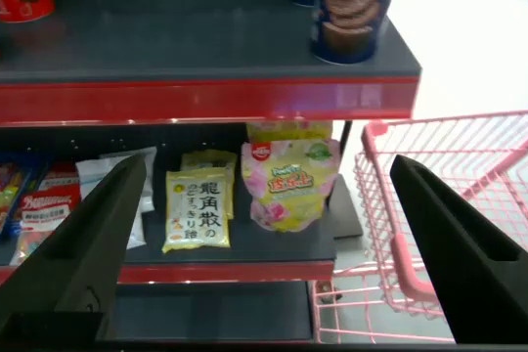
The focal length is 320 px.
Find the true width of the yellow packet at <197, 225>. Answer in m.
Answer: I'd estimate 0.122 m.
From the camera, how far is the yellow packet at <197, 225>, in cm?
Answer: Approximately 66.1 cm.
